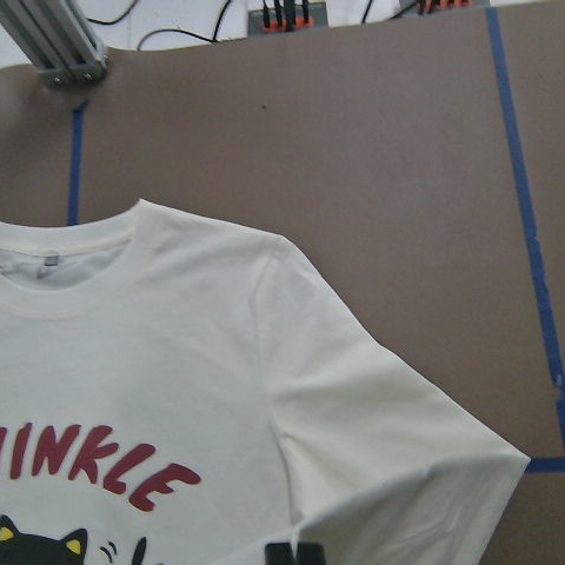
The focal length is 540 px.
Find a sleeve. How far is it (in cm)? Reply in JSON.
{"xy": [341, 406], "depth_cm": 43.0}
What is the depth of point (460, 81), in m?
0.494
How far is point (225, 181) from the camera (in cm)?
50.2
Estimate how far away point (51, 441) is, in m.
0.451
